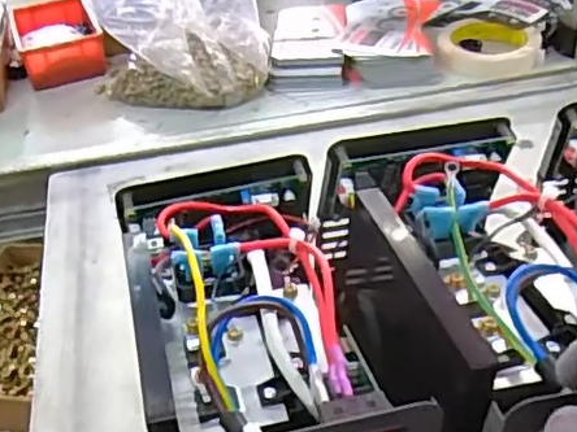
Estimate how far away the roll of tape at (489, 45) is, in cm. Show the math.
Edge pixels: (435, 48), (543, 48)
True size ~ 11.7 cm
Apparent size = 543 - 435 = 108 px
Focal length ~ 750 px
Distance = focal length * true size / apparent size = 750 * 11.7 / 108 = 81.2 cm
